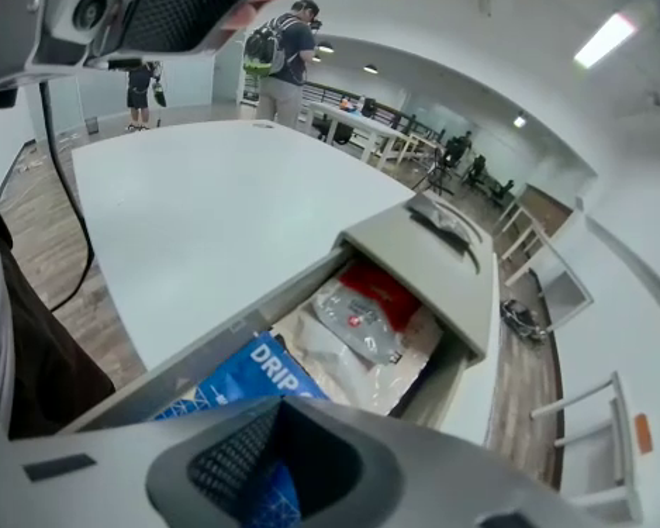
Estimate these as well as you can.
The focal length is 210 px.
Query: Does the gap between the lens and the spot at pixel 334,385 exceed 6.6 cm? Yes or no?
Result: yes
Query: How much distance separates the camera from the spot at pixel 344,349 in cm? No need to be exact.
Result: 11
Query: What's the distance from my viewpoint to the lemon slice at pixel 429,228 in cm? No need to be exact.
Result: can't see any lemon slice
